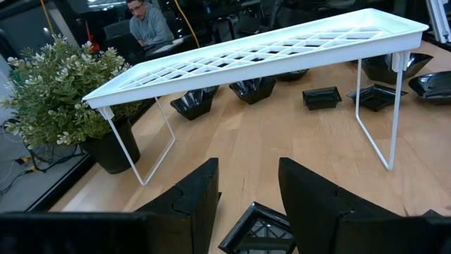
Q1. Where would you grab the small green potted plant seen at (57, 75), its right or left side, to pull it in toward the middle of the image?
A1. right

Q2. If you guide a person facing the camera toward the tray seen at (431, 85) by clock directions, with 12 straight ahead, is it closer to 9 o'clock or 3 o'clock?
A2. 9 o'clock

